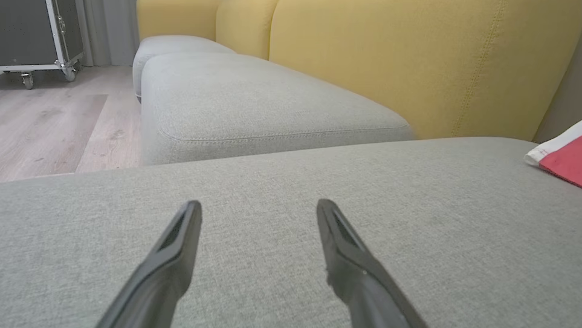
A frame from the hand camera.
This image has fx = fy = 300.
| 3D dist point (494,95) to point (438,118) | 11 centimeters. |
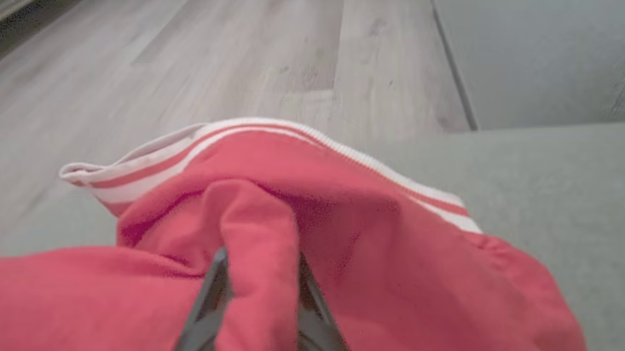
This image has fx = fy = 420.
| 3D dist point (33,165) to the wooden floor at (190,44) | 73 centimeters. |
